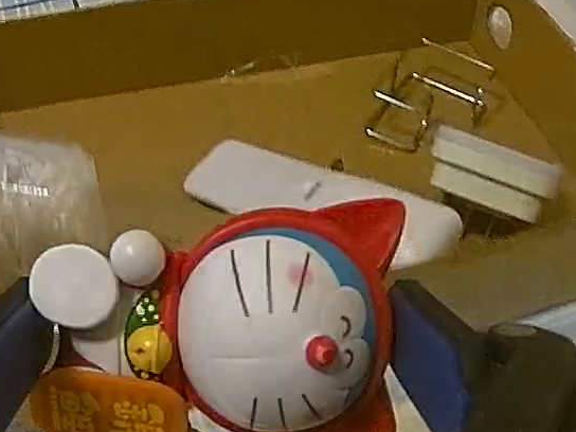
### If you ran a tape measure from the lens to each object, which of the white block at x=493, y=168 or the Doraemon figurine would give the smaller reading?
the Doraemon figurine

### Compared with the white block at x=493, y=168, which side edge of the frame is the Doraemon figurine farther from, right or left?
right

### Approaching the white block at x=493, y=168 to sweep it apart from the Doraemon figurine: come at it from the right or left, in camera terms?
left

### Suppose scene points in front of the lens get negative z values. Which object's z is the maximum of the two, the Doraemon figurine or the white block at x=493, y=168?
the Doraemon figurine

